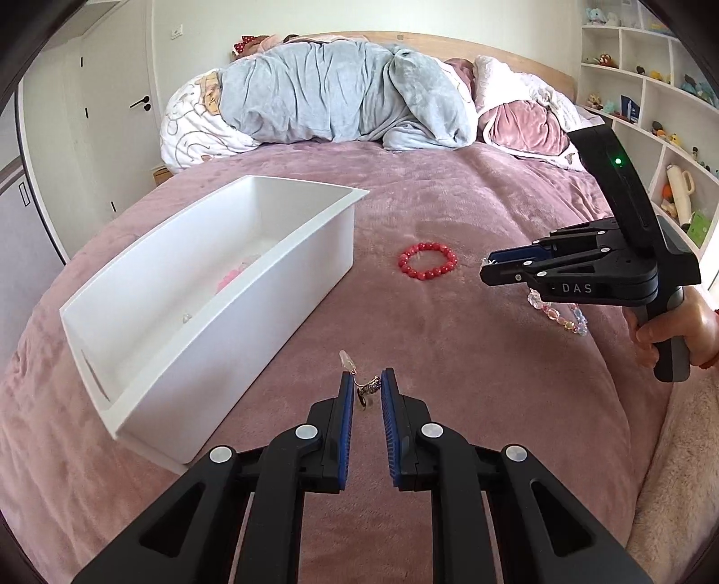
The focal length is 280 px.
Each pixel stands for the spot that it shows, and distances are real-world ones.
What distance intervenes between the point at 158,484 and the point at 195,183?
68.6 cm

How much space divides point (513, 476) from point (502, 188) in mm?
536

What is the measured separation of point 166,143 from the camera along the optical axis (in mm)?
632

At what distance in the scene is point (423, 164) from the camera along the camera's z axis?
568 millimetres

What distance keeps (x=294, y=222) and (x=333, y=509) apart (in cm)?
31.5

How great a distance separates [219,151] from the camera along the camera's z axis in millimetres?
724

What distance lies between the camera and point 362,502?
145 millimetres

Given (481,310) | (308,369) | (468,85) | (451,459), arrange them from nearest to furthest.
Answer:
(451,459)
(308,369)
(481,310)
(468,85)

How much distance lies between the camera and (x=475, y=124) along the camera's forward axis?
2.088 feet

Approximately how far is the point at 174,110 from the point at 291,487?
110.1cm

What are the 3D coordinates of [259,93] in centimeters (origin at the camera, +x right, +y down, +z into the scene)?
(-32.6, -68.7, 62.8)

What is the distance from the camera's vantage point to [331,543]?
12.5 centimetres

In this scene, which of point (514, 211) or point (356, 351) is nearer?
point (356, 351)

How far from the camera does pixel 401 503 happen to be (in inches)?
5.65

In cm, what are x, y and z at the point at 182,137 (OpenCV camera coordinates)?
(-59.2, -56.9, 62.9)

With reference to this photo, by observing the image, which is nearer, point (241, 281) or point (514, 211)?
point (241, 281)

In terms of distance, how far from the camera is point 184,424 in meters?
0.143
